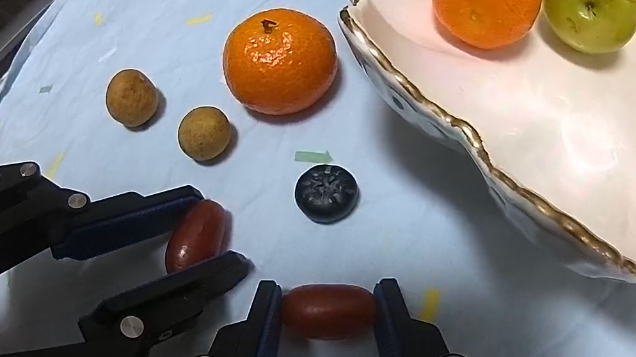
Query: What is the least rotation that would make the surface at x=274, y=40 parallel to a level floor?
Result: 17 degrees
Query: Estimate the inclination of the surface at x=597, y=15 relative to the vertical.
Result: 27 degrees
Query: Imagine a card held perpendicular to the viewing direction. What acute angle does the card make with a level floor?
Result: 28 degrees
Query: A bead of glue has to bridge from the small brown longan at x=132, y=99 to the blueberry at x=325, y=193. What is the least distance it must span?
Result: 8cm
